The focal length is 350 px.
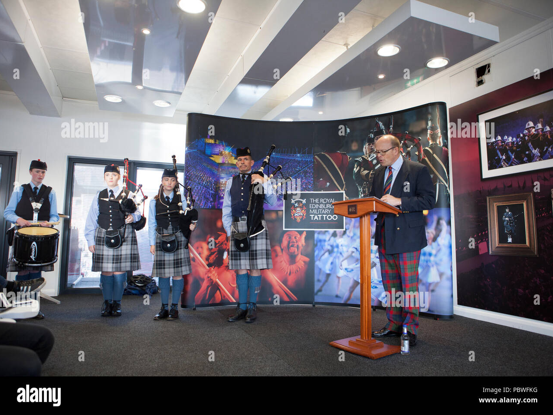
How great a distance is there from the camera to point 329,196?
4339mm

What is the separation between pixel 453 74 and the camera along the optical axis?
4.25m

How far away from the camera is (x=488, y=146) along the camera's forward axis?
12.6 feet

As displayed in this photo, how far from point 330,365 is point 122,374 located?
129cm

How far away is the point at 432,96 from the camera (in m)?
4.53

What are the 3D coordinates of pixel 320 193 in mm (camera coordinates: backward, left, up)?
(-4347, -557, 178)

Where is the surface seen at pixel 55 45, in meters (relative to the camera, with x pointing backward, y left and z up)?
(-4.22, 2.70, 1.97)

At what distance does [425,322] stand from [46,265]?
4.08 meters

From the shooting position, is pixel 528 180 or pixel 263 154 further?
pixel 263 154

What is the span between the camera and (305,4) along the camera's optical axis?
294 cm

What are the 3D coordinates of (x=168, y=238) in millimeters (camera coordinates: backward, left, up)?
(-3602, 1126, -319)

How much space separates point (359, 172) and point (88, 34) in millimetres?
3306

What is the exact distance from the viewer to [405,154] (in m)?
4.14

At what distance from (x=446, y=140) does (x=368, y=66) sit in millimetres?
1216

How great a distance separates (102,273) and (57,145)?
9.67 feet

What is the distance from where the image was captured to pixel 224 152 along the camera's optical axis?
13.9 feet

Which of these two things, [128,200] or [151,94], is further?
[151,94]

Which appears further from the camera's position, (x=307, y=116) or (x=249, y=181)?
(x=307, y=116)

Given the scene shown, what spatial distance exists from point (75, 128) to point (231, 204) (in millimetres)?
3708

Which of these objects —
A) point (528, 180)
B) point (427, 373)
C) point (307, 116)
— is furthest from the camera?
point (307, 116)

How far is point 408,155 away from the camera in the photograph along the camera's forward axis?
13.5ft

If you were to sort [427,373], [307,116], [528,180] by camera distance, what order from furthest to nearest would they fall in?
[307,116]
[528,180]
[427,373]

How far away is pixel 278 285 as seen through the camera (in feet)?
14.1
